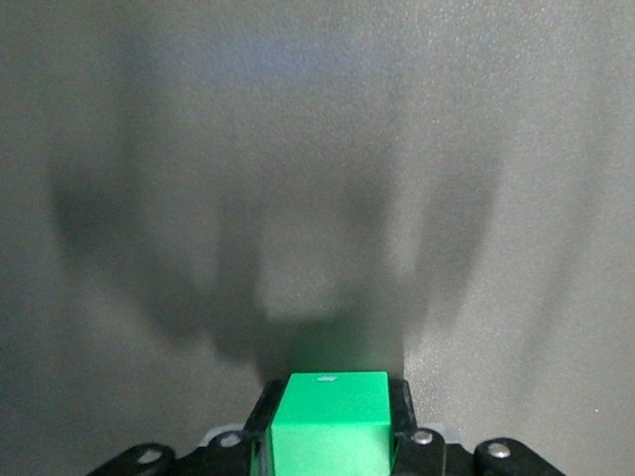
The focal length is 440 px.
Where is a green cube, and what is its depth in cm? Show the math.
Pixel: (331, 424)
Edge pixels: (272, 448), (390, 448)
Size in the image = 390 - 272 = 118 px
Real size ≈ 3.3 cm
Distance = focal length · real size / size in the image = 440 · 3.3 / 118 = 12.3 cm
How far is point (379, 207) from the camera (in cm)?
14.0
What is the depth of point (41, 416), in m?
0.16
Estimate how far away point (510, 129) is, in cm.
13.3
